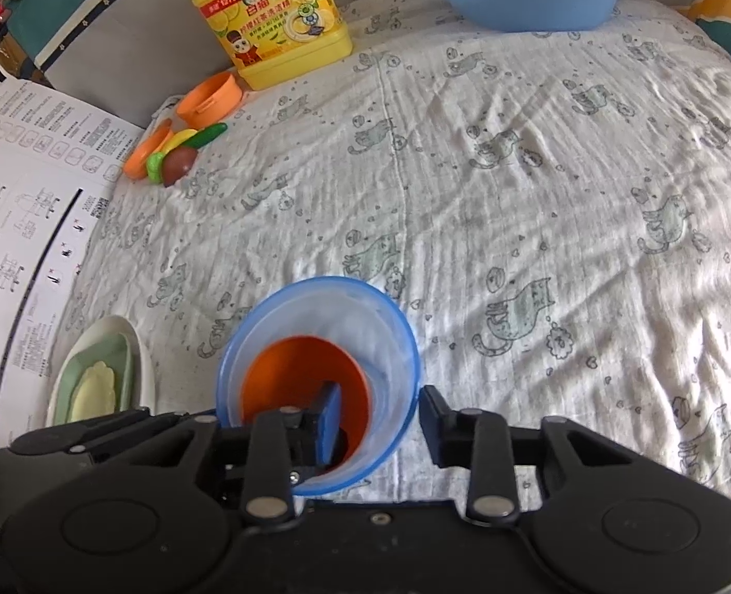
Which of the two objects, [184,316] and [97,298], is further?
[97,298]

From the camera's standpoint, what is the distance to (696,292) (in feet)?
0.50

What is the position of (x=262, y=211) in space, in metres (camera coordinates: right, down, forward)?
(-0.085, -0.071, 0.306)

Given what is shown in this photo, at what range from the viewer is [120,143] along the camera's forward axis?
1.957ft

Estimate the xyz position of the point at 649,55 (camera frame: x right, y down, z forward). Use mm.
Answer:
(277, -241, 244)

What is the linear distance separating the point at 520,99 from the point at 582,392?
0.24m

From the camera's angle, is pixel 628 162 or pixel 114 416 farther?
pixel 628 162

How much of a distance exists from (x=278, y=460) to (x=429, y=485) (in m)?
0.12

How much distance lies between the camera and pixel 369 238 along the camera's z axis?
24.9 cm

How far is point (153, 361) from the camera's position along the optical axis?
0.27 m

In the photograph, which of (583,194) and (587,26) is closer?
(583,194)

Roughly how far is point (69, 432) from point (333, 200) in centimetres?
23.4

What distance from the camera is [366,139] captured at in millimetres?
306

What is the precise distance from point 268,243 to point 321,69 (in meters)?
0.25

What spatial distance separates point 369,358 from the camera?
0.15 metres

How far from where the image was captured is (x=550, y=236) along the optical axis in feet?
0.66

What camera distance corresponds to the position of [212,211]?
1.100 ft
